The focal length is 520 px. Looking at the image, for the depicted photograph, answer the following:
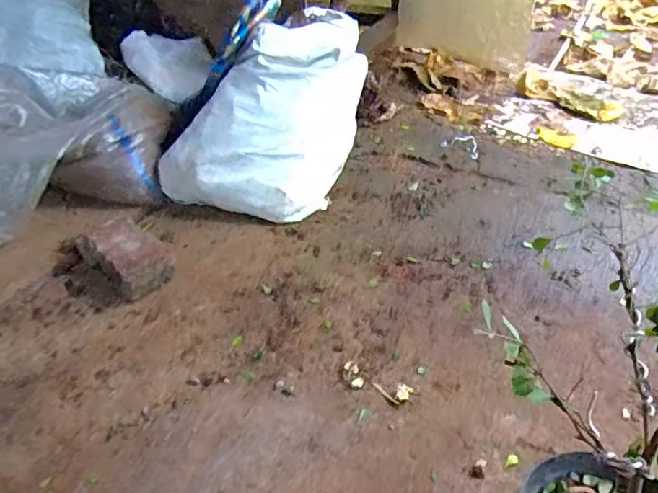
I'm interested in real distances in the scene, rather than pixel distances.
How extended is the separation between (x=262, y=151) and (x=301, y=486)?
700mm

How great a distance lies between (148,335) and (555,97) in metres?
1.418

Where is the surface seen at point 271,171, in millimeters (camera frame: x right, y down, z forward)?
(-122, -165, 1146)

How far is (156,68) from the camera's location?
4.849ft

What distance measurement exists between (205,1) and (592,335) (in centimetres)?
129.7

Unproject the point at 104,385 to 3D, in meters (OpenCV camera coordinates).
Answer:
(-0.340, 0.211, 0.856)

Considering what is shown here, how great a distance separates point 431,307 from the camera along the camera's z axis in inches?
36.91

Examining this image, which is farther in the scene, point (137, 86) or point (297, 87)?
point (137, 86)

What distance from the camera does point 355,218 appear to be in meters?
1.162

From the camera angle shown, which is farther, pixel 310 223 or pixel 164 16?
pixel 164 16

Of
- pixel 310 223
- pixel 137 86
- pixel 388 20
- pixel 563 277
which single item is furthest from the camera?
pixel 388 20

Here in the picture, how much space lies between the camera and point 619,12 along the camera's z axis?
2.333 metres

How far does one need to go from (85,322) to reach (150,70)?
797 mm

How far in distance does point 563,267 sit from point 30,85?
130.2 centimetres

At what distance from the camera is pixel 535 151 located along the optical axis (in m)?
1.330

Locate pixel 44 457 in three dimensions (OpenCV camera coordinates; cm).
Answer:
(-37.7, 28.0, 76.3)

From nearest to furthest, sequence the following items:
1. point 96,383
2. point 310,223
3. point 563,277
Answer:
point 96,383 → point 563,277 → point 310,223

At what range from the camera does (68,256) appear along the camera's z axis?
109.8 centimetres

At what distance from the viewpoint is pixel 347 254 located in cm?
106.5

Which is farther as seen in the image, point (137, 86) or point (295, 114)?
point (137, 86)

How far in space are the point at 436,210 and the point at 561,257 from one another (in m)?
0.291

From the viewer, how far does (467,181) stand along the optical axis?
4.092 ft

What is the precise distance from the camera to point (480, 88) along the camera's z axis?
1.757 metres
